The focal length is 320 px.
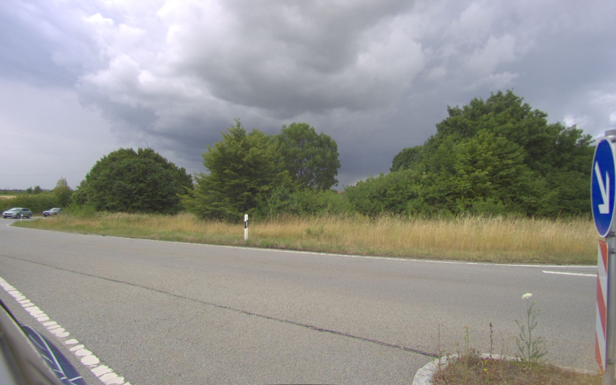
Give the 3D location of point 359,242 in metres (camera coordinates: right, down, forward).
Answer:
(2.06, 1.80, 11.72)

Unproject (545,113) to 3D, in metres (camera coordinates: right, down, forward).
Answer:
(18.19, -5.71, 24.01)

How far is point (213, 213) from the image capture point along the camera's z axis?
67.1ft

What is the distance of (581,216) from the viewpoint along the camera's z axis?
20.9 m

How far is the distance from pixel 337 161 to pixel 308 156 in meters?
3.37

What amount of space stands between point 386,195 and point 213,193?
11.4 meters

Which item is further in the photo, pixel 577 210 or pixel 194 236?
pixel 577 210

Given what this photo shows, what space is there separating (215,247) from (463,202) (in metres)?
16.5

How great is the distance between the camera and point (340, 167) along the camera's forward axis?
2807 centimetres

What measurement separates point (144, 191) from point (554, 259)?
106 ft

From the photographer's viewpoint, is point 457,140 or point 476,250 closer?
point 476,250

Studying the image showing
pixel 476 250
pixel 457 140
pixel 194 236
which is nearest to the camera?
pixel 476 250

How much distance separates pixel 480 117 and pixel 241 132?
1769 cm

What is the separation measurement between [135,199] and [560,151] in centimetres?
3671

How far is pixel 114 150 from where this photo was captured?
137ft

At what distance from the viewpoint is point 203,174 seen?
20166 millimetres

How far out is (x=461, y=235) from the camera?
1254cm

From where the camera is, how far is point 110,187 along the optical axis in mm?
31197

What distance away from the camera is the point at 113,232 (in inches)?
688

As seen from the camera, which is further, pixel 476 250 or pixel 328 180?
pixel 328 180

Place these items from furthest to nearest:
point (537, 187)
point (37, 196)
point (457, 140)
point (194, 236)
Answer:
point (37, 196)
point (457, 140)
point (537, 187)
point (194, 236)

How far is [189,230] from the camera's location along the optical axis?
49.9 ft

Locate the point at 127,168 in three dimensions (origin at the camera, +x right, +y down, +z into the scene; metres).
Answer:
(-17.79, -2.27, 32.33)
